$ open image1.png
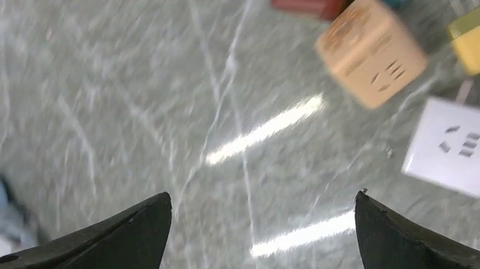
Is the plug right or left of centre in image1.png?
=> right
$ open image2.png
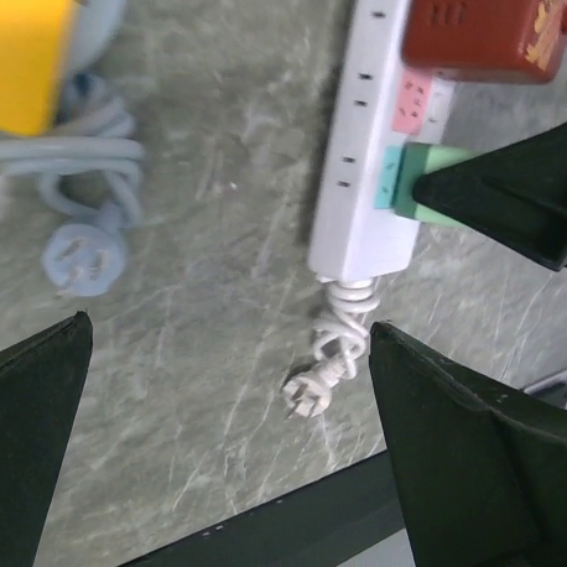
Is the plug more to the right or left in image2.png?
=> left
